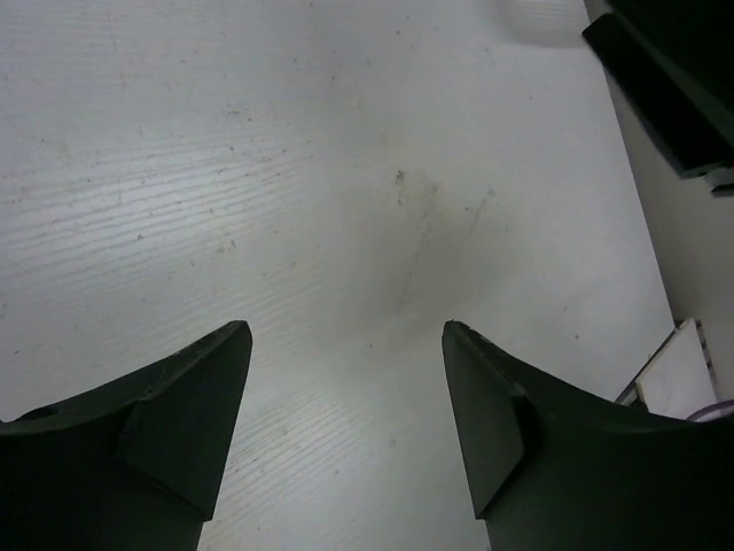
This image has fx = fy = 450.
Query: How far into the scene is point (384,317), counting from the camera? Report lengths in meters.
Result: 0.282m
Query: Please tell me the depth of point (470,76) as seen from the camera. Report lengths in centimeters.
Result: 36.4cm
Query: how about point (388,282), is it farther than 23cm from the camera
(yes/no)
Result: Yes
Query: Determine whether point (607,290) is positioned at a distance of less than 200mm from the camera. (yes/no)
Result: No
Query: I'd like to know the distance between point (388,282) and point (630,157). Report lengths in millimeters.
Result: 422mm
